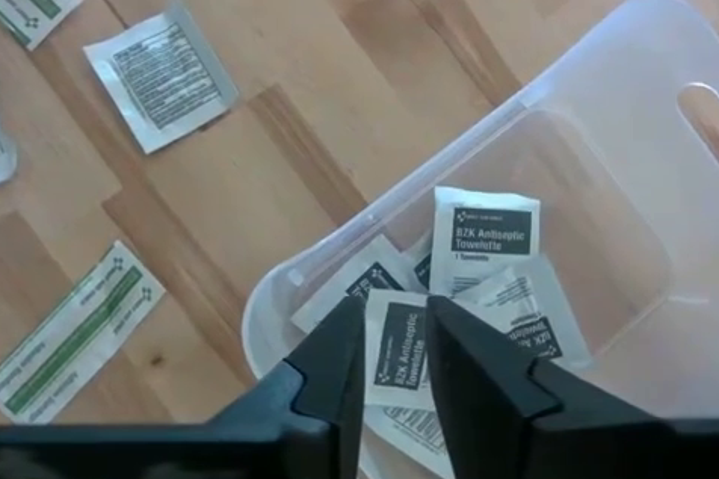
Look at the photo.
Operator: Tell me if the green-and-white strip seen at (61,355) is wider than 6 centimetres. Write 1 for yes and 0 for no.
Robot: 0
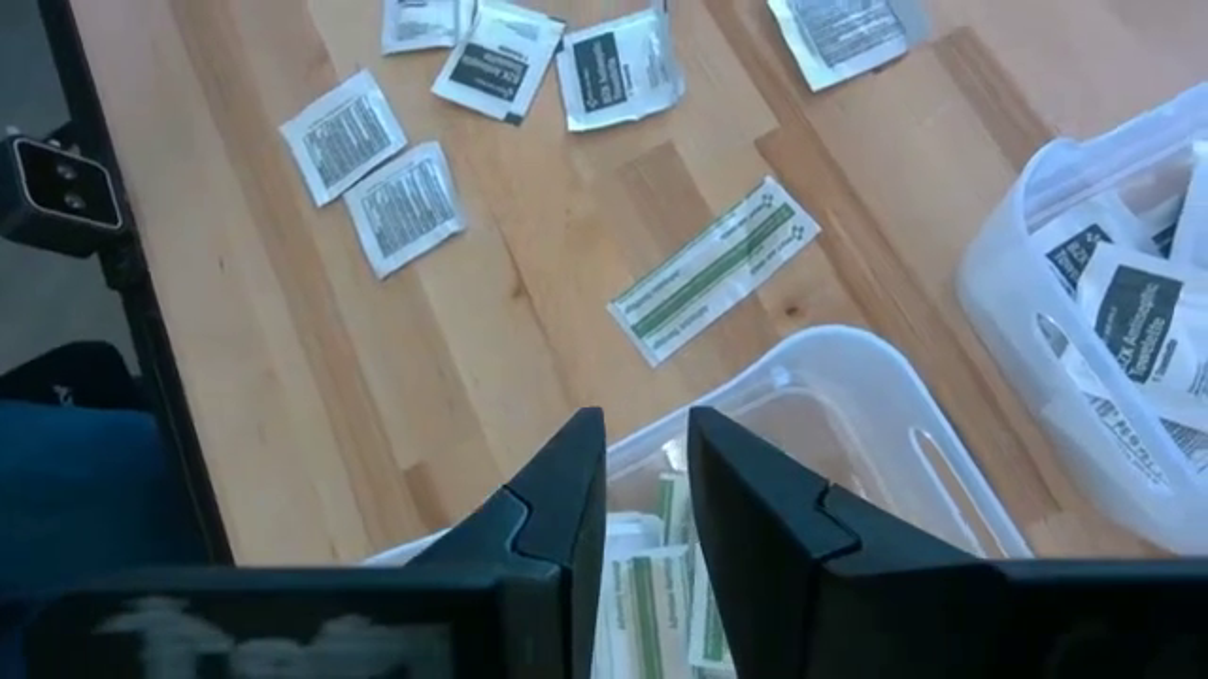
Operator: Tell me if the square white packet seen at (404,206) is wider than 2.7 centimetres. Write 1 for yes and 0 for no.
Robot: 1
